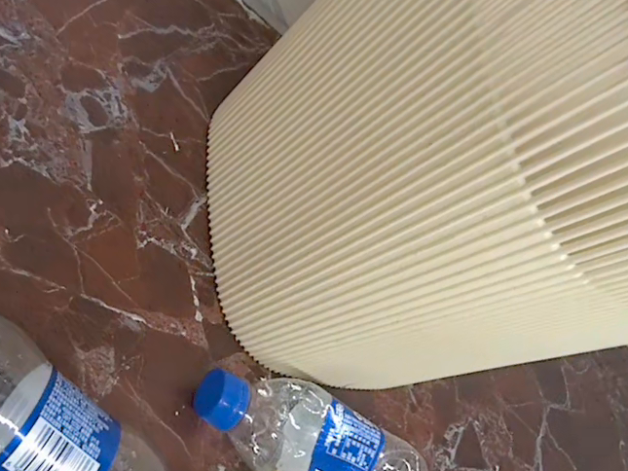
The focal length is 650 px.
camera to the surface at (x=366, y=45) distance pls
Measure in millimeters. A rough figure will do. approx. 354 mm
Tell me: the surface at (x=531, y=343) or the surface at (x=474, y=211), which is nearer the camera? the surface at (x=474, y=211)
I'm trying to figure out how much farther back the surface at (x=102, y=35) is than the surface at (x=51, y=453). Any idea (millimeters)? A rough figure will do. approx. 184 mm
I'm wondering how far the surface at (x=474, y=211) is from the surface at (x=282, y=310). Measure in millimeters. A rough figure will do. approx. 127 mm
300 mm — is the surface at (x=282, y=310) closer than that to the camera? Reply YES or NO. NO
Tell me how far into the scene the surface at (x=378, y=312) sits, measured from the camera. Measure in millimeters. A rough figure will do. approx. 352 mm
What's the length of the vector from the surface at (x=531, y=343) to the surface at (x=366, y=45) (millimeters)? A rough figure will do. approx. 163 mm
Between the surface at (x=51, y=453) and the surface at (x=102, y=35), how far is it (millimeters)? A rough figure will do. approx. 273 mm
